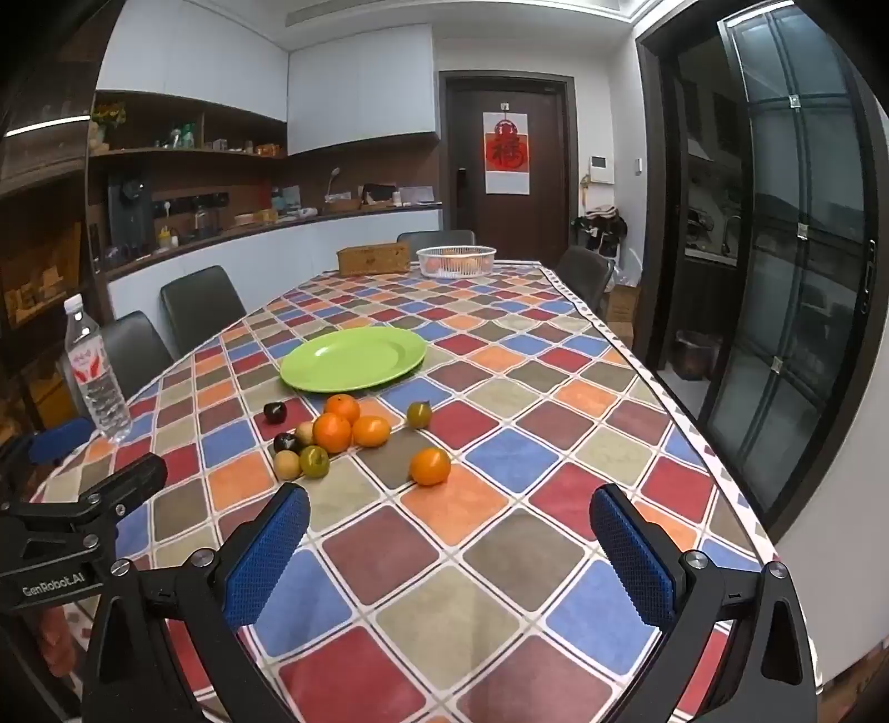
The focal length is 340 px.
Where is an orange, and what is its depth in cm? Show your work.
Location: (430, 465)
Edge pixels: (409, 466), (450, 466)
Size in the image = 450 − 409 = 41 px
True size ≈ 3.4 cm
Depth = focal length × true size ÷ size in the image = 340 × 3.4 ÷ 41 = 28.2 cm
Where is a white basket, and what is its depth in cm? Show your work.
Location: (439, 262)
Edge pixels: (419, 263), (493, 260)
Size in the image = √((493 − 419)² + (263 − 260)²) = 74 px
True size ≈ 23.2 cm
Depth = focal length × true size ÷ size in the image = 340 × 23.2 ÷ 74 = 106.6 cm
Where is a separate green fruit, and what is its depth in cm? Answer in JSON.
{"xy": [316, 462], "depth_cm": 28.3}
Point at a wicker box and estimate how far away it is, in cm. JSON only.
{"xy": [384, 257], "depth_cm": 110.8}
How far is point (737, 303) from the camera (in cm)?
102.0
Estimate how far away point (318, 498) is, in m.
0.269
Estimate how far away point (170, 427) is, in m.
0.358
